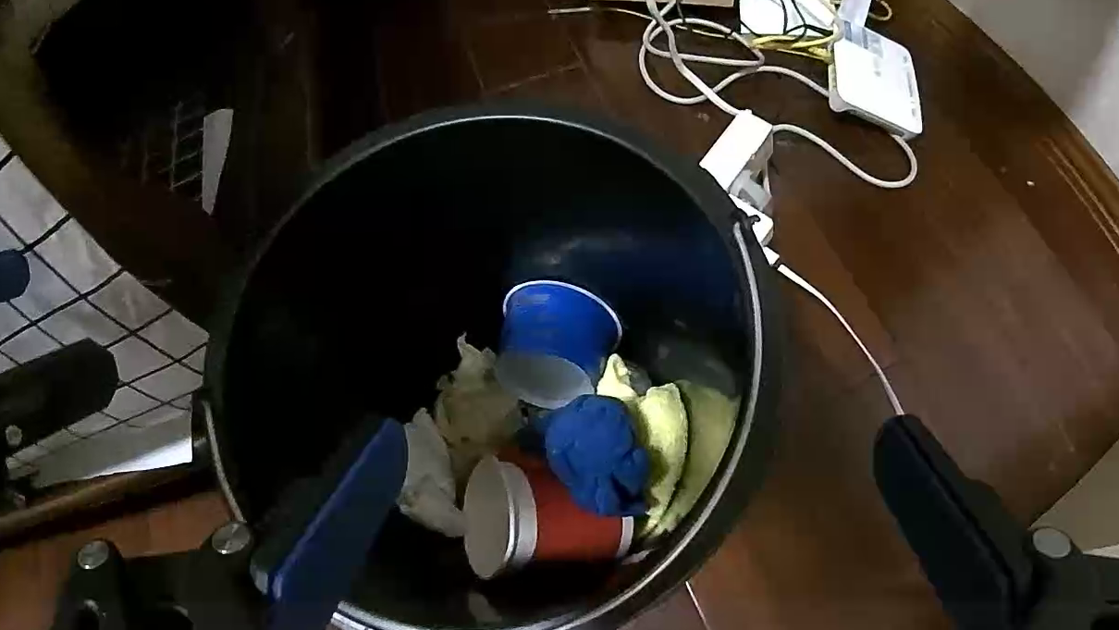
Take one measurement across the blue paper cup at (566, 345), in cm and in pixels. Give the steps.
True size ~ 7.3 cm
Opposite edges: (500, 338), (610, 351)
Size in the image = sqrt((610 - 500)**2 + (351 - 338)**2) = 111 px
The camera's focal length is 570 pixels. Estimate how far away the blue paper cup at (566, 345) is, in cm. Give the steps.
Depth = focal length * true size / size in the image = 570 * 7.3 / 111 = 37.5 cm
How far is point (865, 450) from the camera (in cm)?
40.4
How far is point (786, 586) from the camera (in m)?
0.353
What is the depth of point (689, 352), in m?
0.338
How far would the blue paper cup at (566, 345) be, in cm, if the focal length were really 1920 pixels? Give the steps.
Depth = focal length * true size / size in the image = 1920 * 7.3 / 111 = 126.3 cm
